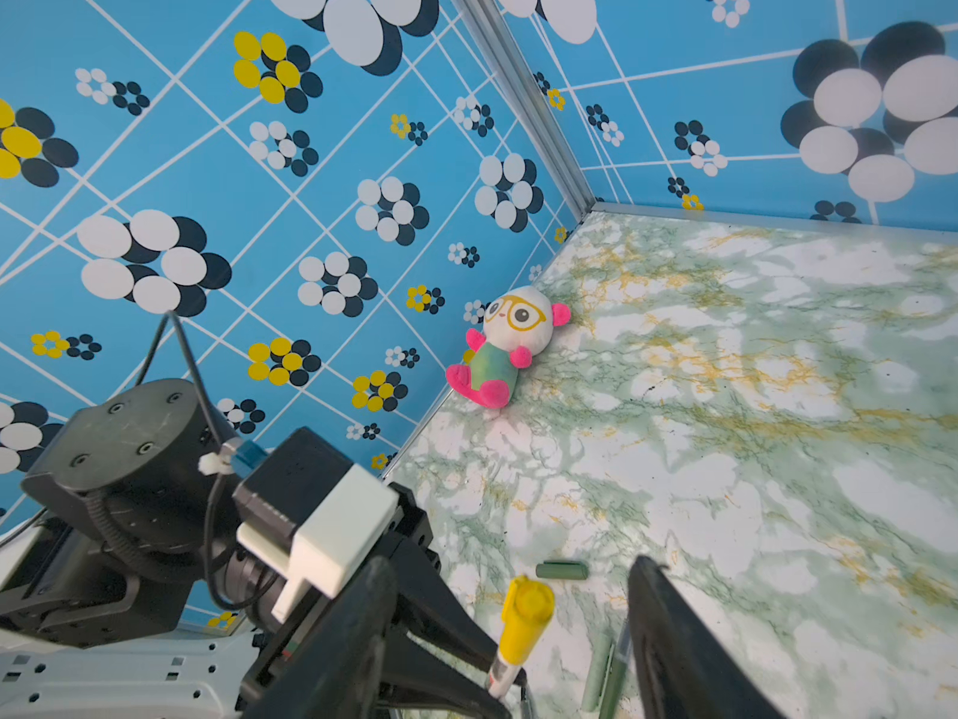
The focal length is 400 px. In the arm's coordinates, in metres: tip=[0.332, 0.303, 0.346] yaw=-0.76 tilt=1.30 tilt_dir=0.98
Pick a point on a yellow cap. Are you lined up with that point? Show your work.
Yellow cap: at (529, 607)
Spot straight below the gripper: (746, 707)
Gap right in the picture ≈ -0.008 m
Gap up in the picture ≈ 0.002 m
Picture right, in the arm's axes = (cos(yaw), sin(yaw)) = (cos(-0.76), sin(-0.76)) = (0.725, -0.689)
Picture up, in the arm's axes = (-sin(yaw), cos(yaw)) = (0.689, 0.725)
Move = gap right × picture right + gap up × picture up = -0.008 × (0.725, -0.689) + 0.002 × (0.689, 0.725) = (-0.004, 0.007) m
Target = tip + move = (0.332, 0.303) + (-0.004, 0.007) = (0.328, 0.310) m
Distance to move = √((-0.004)² + 0.007²) = 0.008 m
Lined up (within 0.02 m)? 0.008 < 0.02, so yes
